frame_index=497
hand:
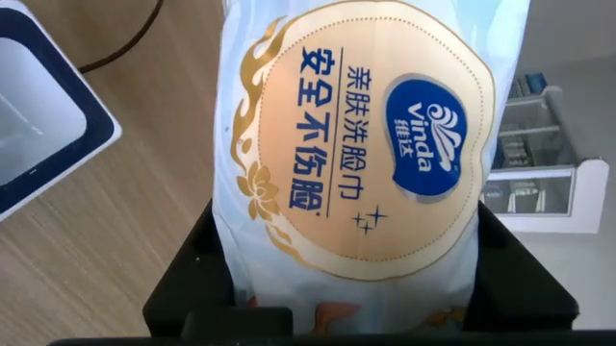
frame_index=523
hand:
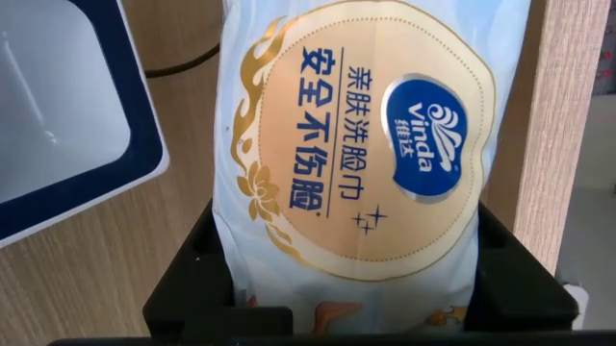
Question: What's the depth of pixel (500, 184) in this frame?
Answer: 0.217 meters

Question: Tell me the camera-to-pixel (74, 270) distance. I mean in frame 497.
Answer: 0.253 meters

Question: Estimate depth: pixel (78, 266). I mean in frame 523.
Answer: 0.187 meters

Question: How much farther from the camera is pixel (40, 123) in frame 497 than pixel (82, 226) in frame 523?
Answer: 0.032 meters

